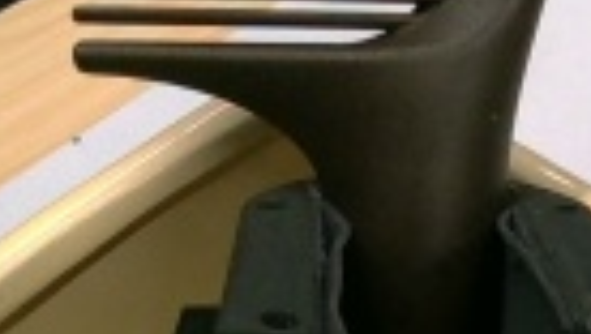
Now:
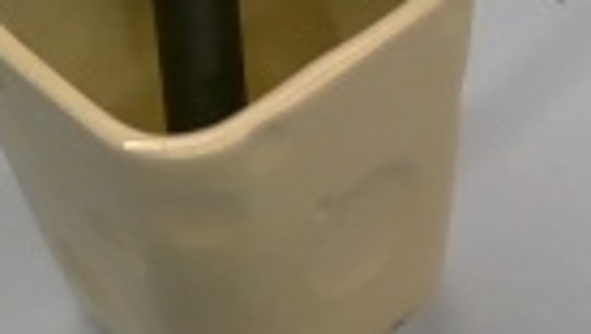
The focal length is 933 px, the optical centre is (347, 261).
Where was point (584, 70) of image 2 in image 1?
out of view
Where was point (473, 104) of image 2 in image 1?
out of view
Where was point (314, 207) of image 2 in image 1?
out of view
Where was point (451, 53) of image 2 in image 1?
out of view
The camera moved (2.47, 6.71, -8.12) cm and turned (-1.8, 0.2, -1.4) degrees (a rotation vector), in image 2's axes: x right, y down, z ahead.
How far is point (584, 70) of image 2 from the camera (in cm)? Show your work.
In image 1: out of view, so can't triangulate
Depth ≈ 30.4 cm
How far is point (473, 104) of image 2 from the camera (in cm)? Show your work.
In image 1: out of view, so can't triangulate
Depth ≈ 29.7 cm
